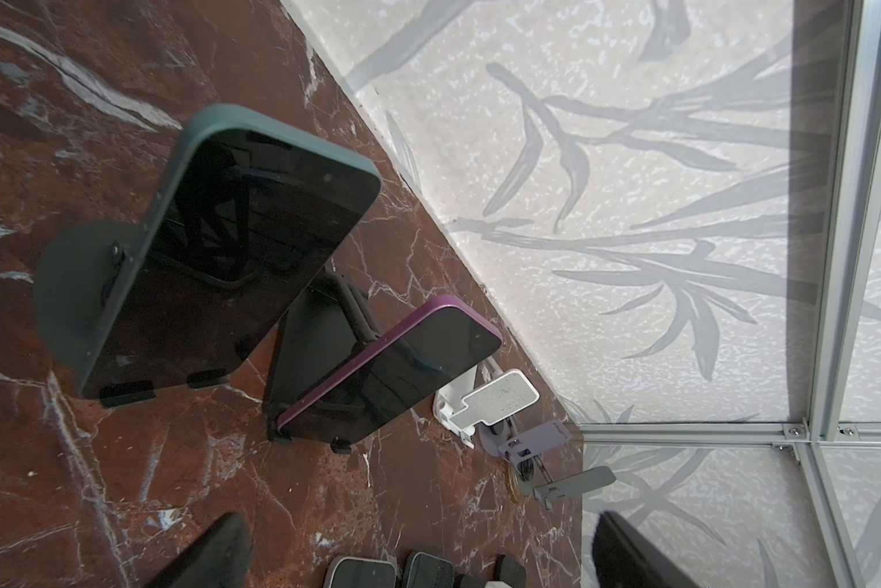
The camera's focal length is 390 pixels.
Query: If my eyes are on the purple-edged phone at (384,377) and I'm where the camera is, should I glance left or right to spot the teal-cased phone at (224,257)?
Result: left
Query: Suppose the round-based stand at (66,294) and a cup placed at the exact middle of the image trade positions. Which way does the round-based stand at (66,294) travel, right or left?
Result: right
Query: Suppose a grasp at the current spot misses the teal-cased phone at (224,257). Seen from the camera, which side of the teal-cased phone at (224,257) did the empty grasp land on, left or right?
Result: right
